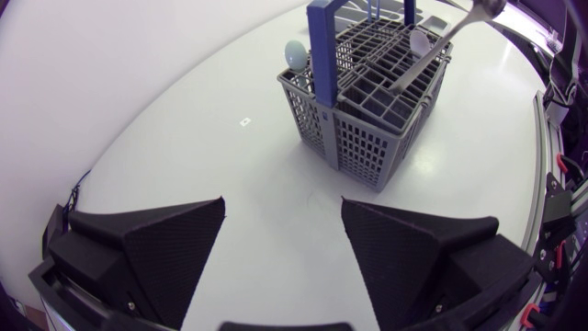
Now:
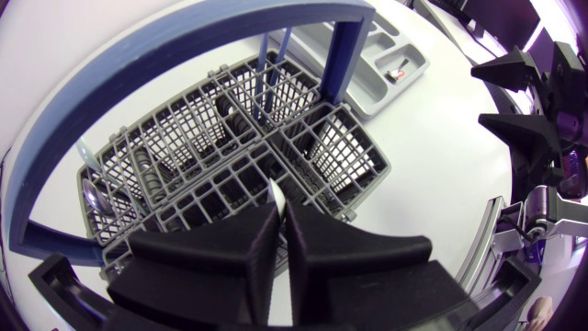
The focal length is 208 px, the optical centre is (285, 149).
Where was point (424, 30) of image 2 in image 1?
[437, 7]
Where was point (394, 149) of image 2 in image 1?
[453, 74]
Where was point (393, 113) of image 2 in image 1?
hidden
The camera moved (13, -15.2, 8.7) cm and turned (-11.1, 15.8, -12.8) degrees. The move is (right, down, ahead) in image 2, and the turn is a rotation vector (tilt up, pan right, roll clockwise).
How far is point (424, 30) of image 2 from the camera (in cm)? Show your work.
Same point in image 1: (437, 7)
Lens distortion: too large to triangulate
Estimated depth ≈ 50.3 cm
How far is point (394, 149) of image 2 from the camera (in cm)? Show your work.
Same point in image 1: (453, 74)
Lens distortion: too large to triangulate
Estimated depth ≈ 28.8 cm
